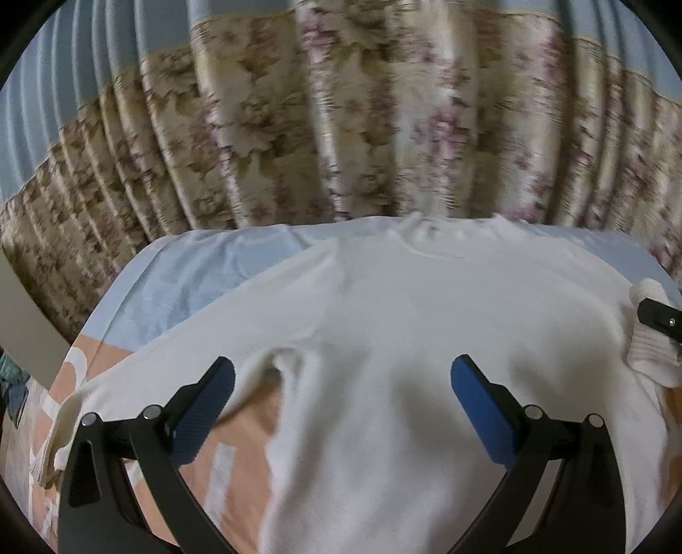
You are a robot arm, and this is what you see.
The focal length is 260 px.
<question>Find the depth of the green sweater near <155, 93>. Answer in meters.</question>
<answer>This image doesn't seem to have a green sweater in it.</answer>
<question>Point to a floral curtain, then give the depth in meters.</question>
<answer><384, 141>, 0.506 metres</answer>
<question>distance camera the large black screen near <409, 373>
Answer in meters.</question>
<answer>I can't tell, because I don't see any large black screen.</answer>
